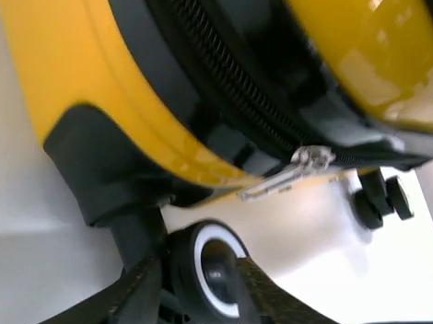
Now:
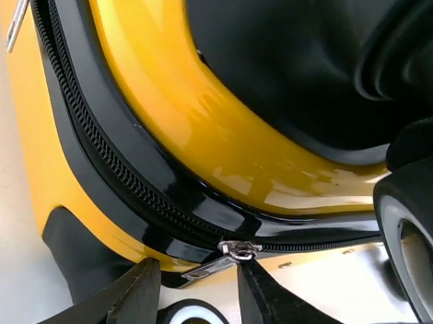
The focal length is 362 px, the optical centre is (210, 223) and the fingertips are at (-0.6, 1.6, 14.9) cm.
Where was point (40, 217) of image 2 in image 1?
[44, 116]
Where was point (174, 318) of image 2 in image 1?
[198, 237]
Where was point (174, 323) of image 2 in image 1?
[199, 243]
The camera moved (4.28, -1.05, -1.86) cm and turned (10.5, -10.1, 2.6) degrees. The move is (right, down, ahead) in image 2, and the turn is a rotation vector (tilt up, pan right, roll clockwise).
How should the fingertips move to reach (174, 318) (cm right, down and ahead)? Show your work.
Match in image 1: (198, 237)
Lens distortion: small
Corrected for the turn = (198, 237) rotated by (-10.5, 10.1, -2.6) degrees = (265, 304)
Shift in x = 265 - 174 = 91 px
Pixels from centre = 265 - 210 = 55 px
Depth = (focal length * move right - pixels from centre * move ahead) / shift = (362 * 4.28 - 55 * (-1.86)) / 91 = (1549.36 - (-102.3)) / 91 = 1651.66 / 91 = 18.2 cm
Right of the camera = (x - centre x) * depth / focal length = (174 - 210) * 18.2 / 362 = -1.8 cm
Down from the camera = (y - centre y) * depth / focal length = (318 - 223) * 18.2 / 362 = 4.8 cm
From the fingertips = (right, down, depth) - fingertips = (-1.8, 4.8, 18.2) - (-0.6, 1.6, 14.9) = (-1.2, 3.2, 3.3) cm
Between the fingers? no
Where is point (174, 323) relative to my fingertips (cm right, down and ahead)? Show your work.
Match in image 1: (199, 243)
Lens distortion: small
Corrected for the turn = (199, 243) rotated by (-10.5, 10.1, -2.6) degrees = (266, 311)
Shift in x = 266 - 174 = 92 px
Pixels from centre = 266 - 210 = 56 px
Depth = (focal length * move right - pixels from centre * move ahead) / shift = (362 * 4.28 - 56 * (-1.86)) / 92 = (1549.36 - (-104.16)) / 92 = 1653.52 / 92 = 18.0 cm
Right of the camera = (x - centre x) * depth / focal length = (174 - 210) * 18.0 / 362 = -1.8 cm
Down from the camera = (y - centre y) * depth / focal length = (323 - 223) * 18.0 / 362 = 5.0 cm
From the fingertips = (right, down, depth) - fingertips = (-1.8, 5.0, 18.0) - (-0.6, 1.6, 14.9) = (-1.2, 3.4, 3.1) cm
Between the fingers? no
